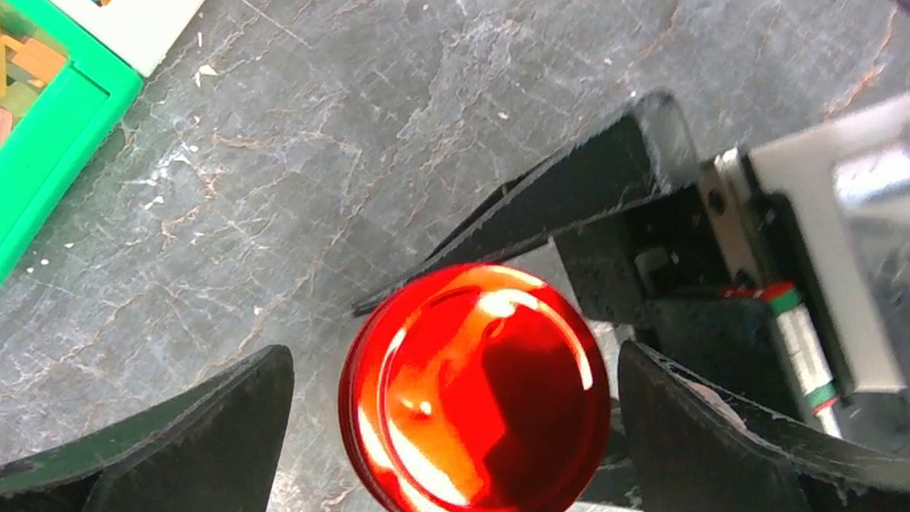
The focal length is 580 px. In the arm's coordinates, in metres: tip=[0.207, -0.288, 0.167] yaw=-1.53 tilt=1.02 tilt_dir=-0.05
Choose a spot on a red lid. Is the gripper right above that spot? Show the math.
Red lid: pixel (476, 403)
Where the gripper would land: (452, 358)
Gap right in the picture ≈ 0.003 m
Gap up in the picture ≈ -0.010 m
Picture right, in the arm's axes = (cos(yaw), sin(yaw)) = (cos(-1.53), sin(-1.53)) = (0.041, -0.999)
Picture up, in the arm's axes = (-sin(yaw), cos(yaw)) = (0.999, 0.041)
Move = gap right · picture right + gap up · picture up = 0.003 · (0.041, -0.999) + (-0.010) · (0.999, 0.041) = (-0.010, -0.003) m
Target = tip + move = (0.207, -0.288) + (-0.010, -0.003) = (0.197, -0.291) m
Length of the move = √((-0.010)² + (-0.003)²) = 0.010 m
Lined up (within 0.02 m)? 0.010 < 0.02, so yes
